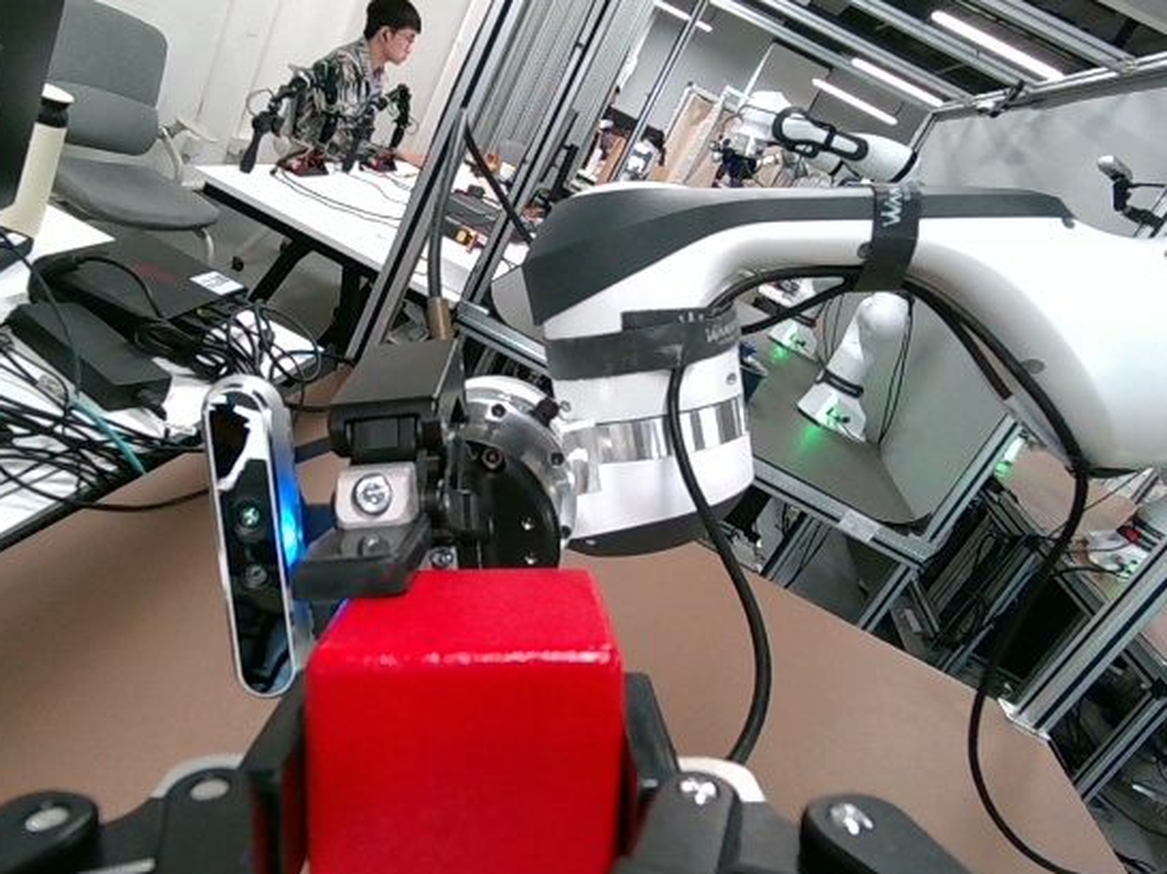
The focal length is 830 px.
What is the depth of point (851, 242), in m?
0.335
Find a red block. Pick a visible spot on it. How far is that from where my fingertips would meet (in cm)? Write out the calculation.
Where the fingertips would meet: pixel (471, 715), depth ≈ 16.4 cm
Red block: pixel (462, 712), depth ≈ 12.6 cm
Ahead = object depth - fingertip depth = 12.6 - 16.4 = -3.8 cm
Right of the fingertips ≈ 0.1 cm
Down from the fingertips ≈ -1.5 cm
Distance = sqrt(ahead^2 + right^2 + down^2) = sqrt((-3.8)^2 + 0.1^2 + (-1.5)^2) = 4.1 cm
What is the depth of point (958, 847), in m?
0.906
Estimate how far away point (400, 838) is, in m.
0.126
